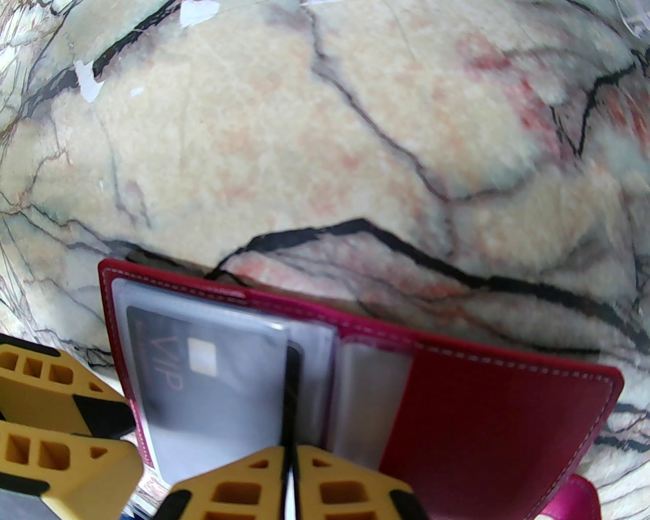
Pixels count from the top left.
the marble-veined worktop near [305, 127] z-depth:
72 millimeters
camera-to-point at [66, 219] distance:
119 millimeters
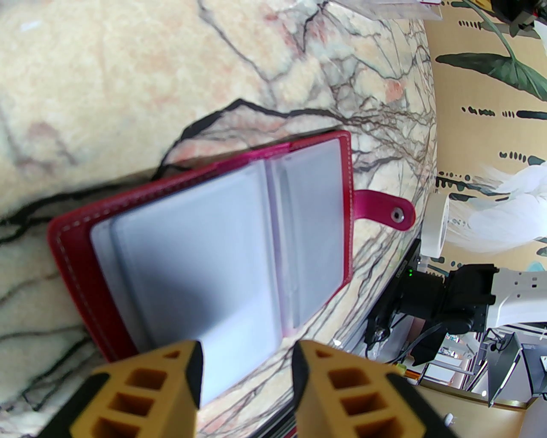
the point at [222, 209] z-depth:
95 millimeters
camera-to-point at [272, 79] distance:
113 millimeters
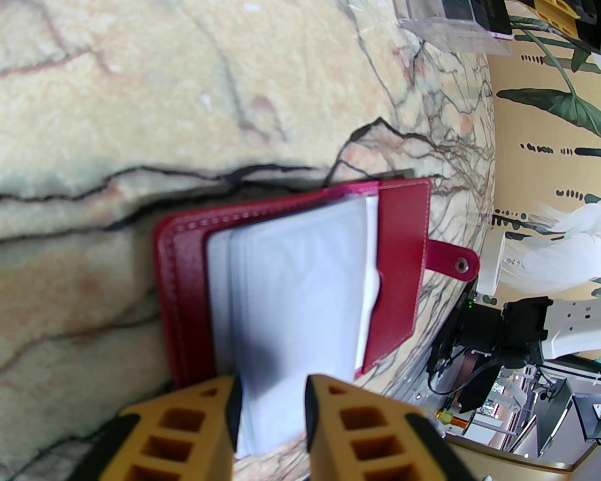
the holder near [404, 263] z-depth:
158 millimeters
camera-to-point at [252, 35] distance:
79 millimeters
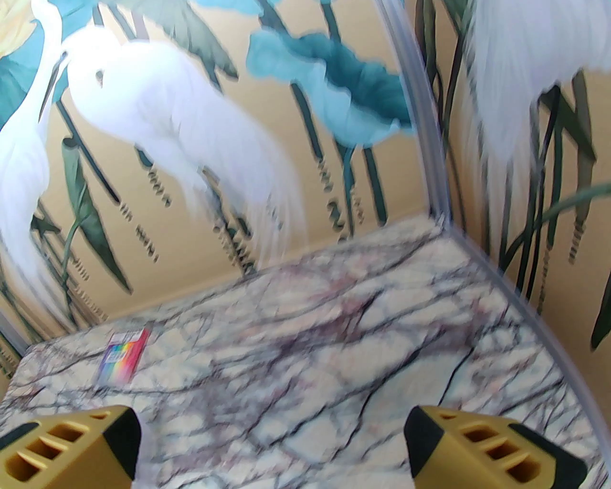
the rainbow-striped pack near [123, 359] z-depth:
511 millimeters
camera-to-point at [91, 335] distance:
632 millimeters
